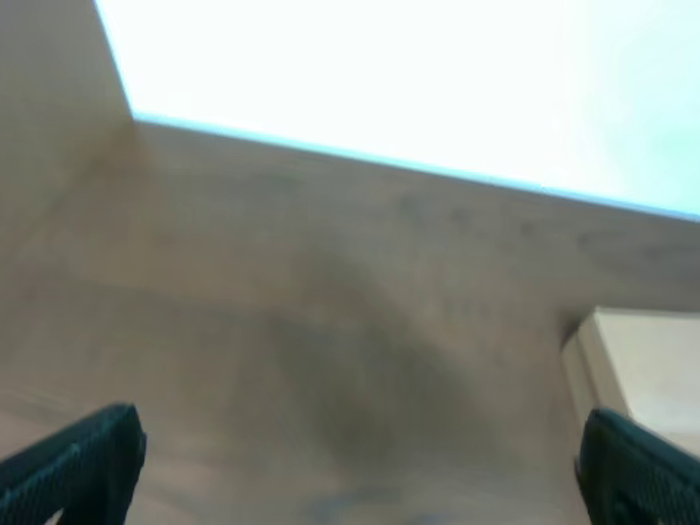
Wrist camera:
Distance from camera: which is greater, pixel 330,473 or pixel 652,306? pixel 652,306
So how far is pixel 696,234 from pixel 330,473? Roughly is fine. 28 inches
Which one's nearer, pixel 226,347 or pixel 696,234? pixel 226,347
